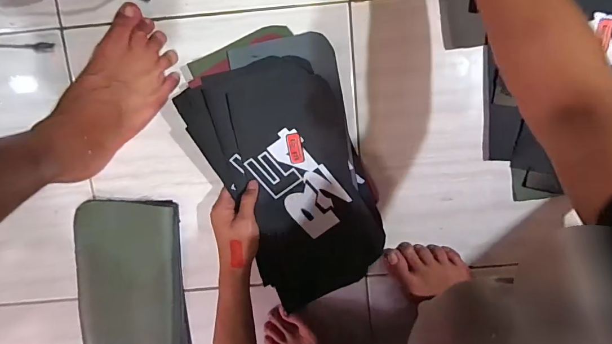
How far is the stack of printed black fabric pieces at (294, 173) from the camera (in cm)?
51.7
